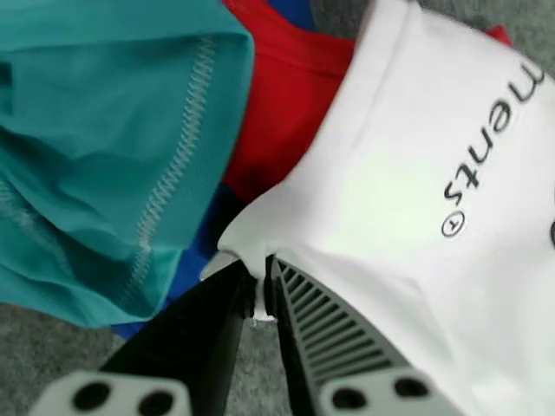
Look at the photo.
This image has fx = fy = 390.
**what depth is the teal shirt at [96, 146] at
Give it in cm. Number only.**
12.8

**How far do you reckon the spot at [99, 139] is from the teal shirt at [96, 146]? Give it in cm. Number only.**
0.3

**Please report the distance between the lens and the spot at [91, 308]. Give it in cm. Number only.**
13.7

